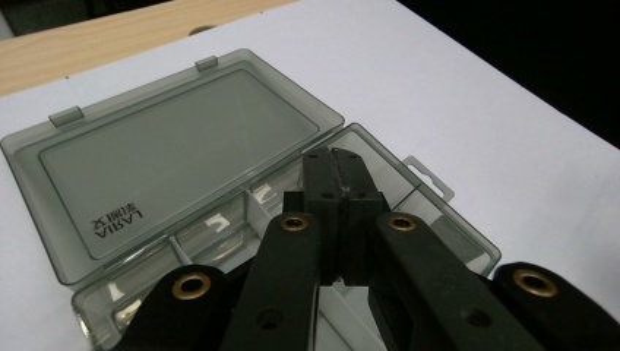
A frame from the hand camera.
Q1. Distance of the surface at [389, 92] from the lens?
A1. 32.3 cm or so.

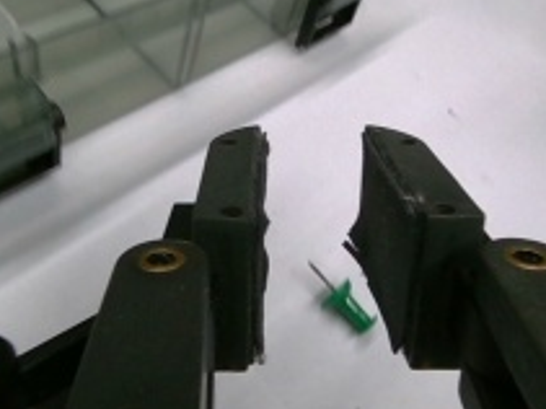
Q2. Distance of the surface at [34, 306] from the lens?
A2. 12.8 cm or so.

